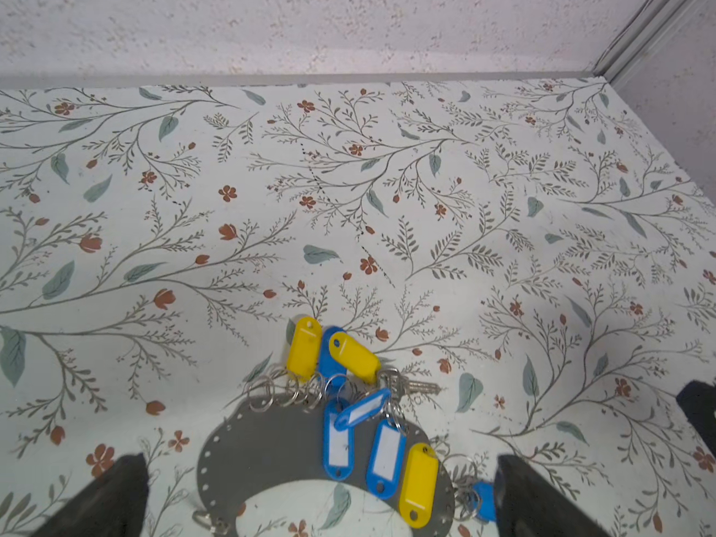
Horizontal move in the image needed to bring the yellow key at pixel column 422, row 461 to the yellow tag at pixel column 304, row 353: left.
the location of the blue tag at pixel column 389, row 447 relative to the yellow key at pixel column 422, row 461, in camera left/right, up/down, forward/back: 0.023 meters left, 0.009 meters up and 0.000 meters forward
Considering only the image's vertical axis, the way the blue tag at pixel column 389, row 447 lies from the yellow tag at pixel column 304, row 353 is down.
